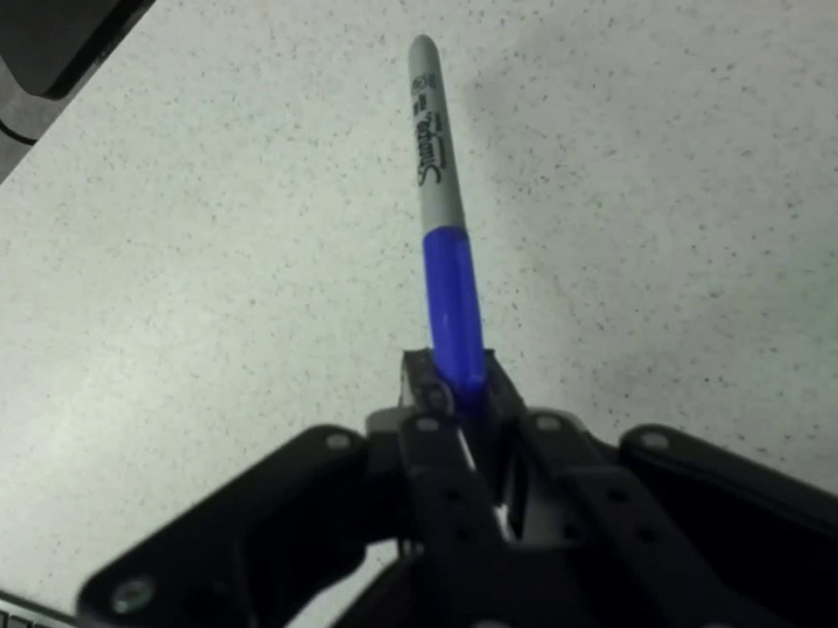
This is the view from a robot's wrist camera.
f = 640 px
Side to side, the width of the pen is about 1.1 centimetres.
The distance from the camera to the pen is 15.8 centimetres.
